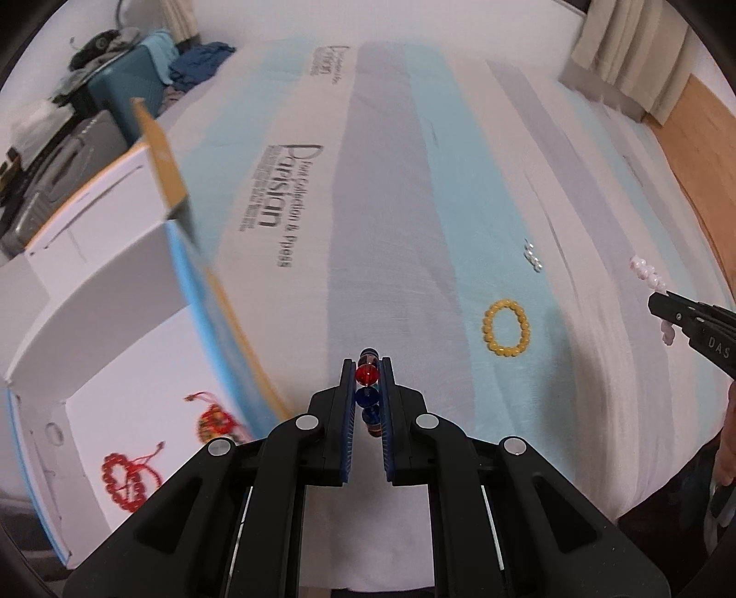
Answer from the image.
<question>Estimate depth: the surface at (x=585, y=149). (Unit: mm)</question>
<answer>Maybe 522 millimetres.</answer>
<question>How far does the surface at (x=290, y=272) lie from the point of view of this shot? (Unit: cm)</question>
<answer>Roughly 31.2 centimetres from the viewpoint.</answer>
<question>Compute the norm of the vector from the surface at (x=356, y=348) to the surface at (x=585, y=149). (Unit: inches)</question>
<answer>32.5 inches or so.</answer>
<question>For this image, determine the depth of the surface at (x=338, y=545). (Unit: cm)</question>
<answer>19.3 centimetres.</answer>
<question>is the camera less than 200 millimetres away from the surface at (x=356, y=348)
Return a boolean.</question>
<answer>false</answer>
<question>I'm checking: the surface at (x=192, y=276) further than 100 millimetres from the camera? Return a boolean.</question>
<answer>true</answer>
